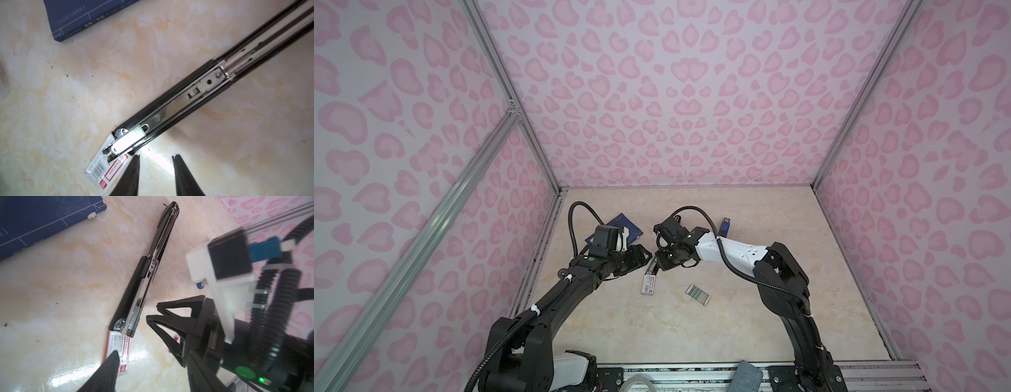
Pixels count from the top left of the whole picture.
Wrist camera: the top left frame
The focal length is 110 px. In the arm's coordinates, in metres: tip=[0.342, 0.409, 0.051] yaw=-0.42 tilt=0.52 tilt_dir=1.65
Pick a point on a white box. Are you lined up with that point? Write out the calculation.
White box: at (101, 171)
Spot straight below the gripper: (163, 142)
Offset right in the picture ~ -0.081 m
Offset up in the picture ~ -0.040 m
Picture right, in the arm's axes = (cos(yaw), sin(yaw)) = (cos(-0.42), sin(-0.42)) = (0.913, -0.408)
Picture up, in the arm's axes = (-sin(yaw), cos(yaw)) = (0.408, 0.913)
Move = offset right * picture right + offset up * picture up = -0.081 * (0.913, -0.408) + (-0.040) * (0.408, 0.913) = (-0.090, -0.003) m
Goal = tip + move = (0.342, 0.409) + (-0.090, -0.003) = (0.252, 0.406) m
Length of the move = sqrt((-0.090)**2 + (-0.003)**2) = 0.090 m
Lined up (within 0.02 m)? 0.090 >= 0.02, so no
